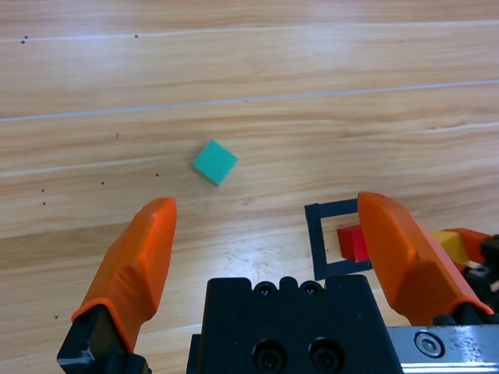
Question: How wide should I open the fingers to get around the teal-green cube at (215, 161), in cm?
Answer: From the image, the width of the teal-green cube at (215, 161) is estimated at 4.1 cm.

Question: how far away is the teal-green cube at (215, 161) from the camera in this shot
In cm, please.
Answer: The teal-green cube at (215, 161) is at a depth of 36.6 cm.

